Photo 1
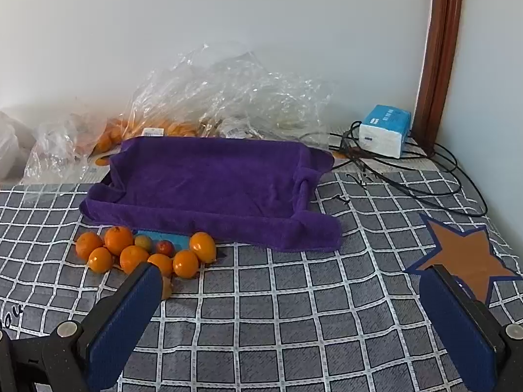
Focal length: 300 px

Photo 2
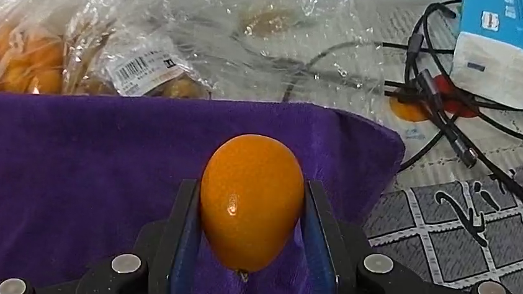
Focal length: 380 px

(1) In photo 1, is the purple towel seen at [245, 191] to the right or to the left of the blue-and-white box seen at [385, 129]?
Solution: Left.
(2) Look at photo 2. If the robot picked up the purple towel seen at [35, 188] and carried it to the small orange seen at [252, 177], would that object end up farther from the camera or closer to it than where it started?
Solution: Closer.
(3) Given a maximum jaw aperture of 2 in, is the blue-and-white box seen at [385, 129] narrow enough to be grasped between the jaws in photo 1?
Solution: No.
